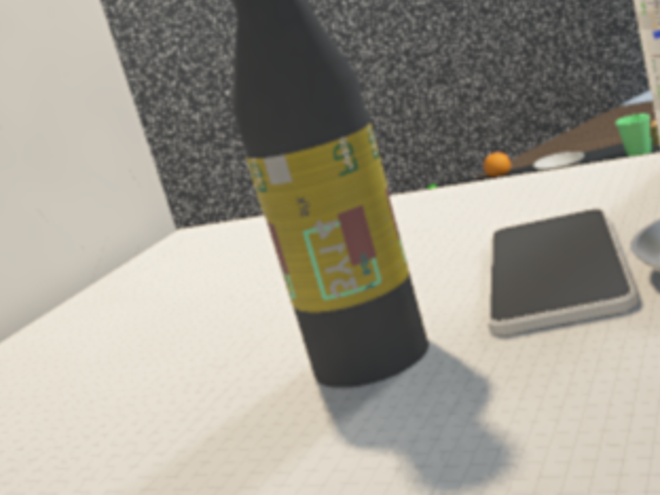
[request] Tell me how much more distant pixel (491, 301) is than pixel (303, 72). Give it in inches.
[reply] ~3 inches.
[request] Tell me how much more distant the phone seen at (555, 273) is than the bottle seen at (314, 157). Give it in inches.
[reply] ~3 inches.
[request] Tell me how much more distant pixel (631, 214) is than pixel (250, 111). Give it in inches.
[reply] ~6 inches.
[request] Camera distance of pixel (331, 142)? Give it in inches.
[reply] ~16 inches.
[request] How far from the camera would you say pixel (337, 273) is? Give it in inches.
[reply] ~16 inches.
